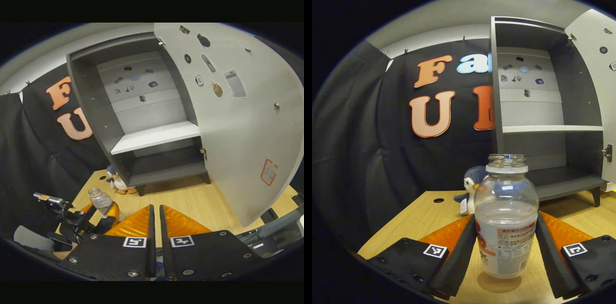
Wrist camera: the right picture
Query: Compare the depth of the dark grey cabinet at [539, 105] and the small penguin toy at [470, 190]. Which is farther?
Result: the dark grey cabinet
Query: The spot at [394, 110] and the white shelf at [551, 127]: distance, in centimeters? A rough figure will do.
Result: 99cm
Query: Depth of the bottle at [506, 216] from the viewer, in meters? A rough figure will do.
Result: 0.09m
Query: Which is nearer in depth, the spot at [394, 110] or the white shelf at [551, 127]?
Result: the white shelf at [551, 127]
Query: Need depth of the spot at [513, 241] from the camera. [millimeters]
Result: 88mm
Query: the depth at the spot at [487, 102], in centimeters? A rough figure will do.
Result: 74cm
